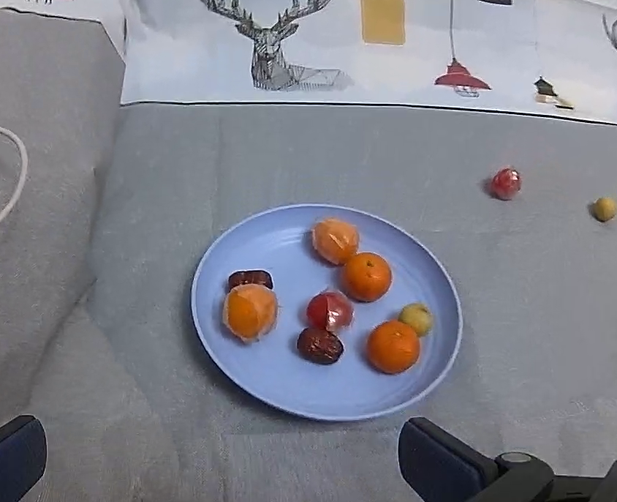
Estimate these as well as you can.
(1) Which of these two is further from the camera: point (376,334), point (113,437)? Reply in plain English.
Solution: Point (376,334) is deeper.
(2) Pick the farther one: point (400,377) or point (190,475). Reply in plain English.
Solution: point (400,377)
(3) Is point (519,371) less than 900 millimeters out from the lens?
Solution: yep
